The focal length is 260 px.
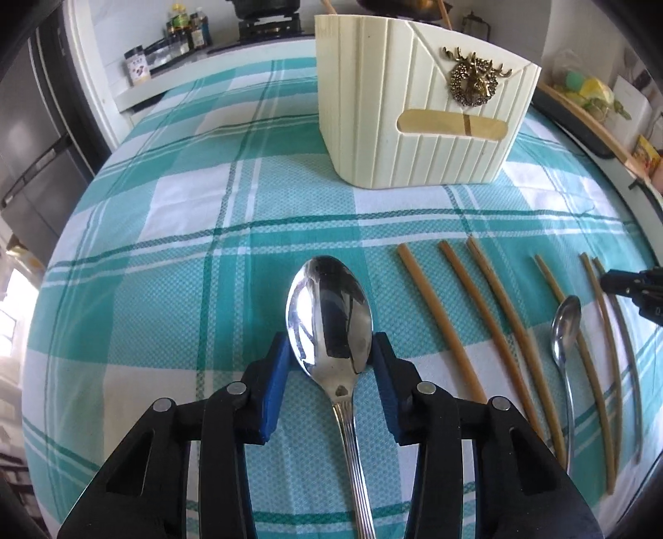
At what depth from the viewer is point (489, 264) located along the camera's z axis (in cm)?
14.7

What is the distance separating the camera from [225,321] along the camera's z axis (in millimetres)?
132

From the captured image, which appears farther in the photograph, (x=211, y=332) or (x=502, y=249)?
(x=502, y=249)

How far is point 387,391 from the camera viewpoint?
0.279 ft

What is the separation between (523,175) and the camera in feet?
0.67

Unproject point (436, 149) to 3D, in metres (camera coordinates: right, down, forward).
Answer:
(0.077, -0.090, 0.156)

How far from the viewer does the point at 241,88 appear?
337mm

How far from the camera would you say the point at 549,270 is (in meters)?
0.14

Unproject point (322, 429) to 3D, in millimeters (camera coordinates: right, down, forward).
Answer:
(-3, 72, 104)

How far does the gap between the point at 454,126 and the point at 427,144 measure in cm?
2.5

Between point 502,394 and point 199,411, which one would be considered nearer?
point 199,411

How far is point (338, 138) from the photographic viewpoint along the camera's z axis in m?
0.17

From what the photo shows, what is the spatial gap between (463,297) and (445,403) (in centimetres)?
8.5

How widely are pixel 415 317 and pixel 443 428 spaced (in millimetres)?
77

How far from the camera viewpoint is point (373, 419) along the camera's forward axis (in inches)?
4.16

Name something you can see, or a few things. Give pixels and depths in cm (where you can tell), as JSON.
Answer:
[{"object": "gold deer-head wreath badge", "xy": [475, 79], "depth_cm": 10.3}, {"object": "smaller steel spoon", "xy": [566, 328]}, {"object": "jar", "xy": [139, 66]}, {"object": "cream ribbed plastic utensil holder", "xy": [414, 112], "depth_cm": 13.0}, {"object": "large shiny steel spoon", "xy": [330, 315], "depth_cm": 11.6}]

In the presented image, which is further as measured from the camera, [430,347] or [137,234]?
[137,234]

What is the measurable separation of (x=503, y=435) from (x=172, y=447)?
0.10 meters
